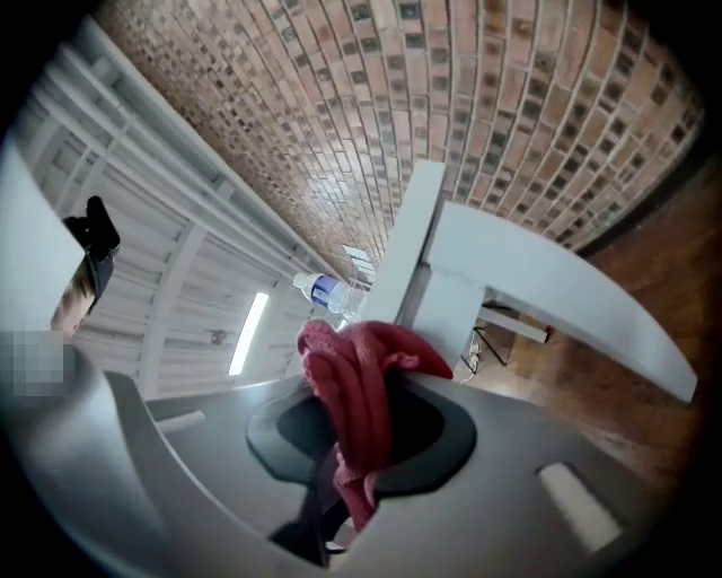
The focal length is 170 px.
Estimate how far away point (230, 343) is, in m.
2.205
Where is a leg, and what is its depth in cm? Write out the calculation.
Position in the image: (408, 243)
Opposite edges: (390, 237), (422, 249)
Size in the image = √((422 - 390)² + (249 - 237)²) = 34 px
Actual size ≈ 2.3 cm
Depth = focal length · actual size / size in the image = 170 · 2.3 / 34 = 11.5 cm
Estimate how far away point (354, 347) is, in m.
0.085
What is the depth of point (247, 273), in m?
2.169
